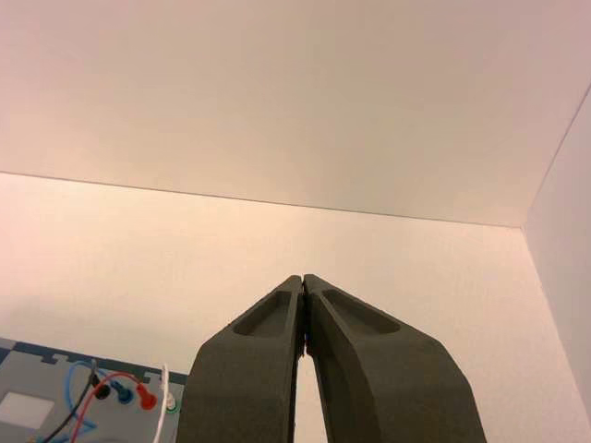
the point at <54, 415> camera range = 0.337 m
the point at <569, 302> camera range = 0.500 m
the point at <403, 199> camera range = 0.641 m
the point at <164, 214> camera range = 0.663 m
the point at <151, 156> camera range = 0.663 m
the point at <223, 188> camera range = 0.684 m
